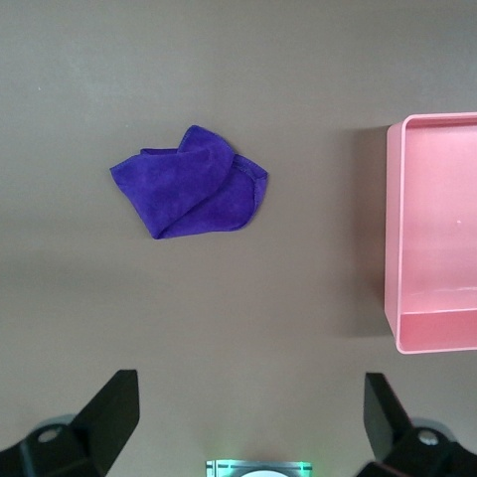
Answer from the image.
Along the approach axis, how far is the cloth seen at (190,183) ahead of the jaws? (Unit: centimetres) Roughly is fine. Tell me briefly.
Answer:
I'd say 39 cm.
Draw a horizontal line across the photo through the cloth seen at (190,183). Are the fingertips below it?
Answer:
Yes.
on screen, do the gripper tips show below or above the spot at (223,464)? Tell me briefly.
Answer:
In the camera image, the gripper tips are above the spot at (223,464).
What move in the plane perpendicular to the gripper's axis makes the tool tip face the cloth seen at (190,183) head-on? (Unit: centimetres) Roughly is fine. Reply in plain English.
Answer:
11 cm to the left and 9 cm up in the end effector's frame.
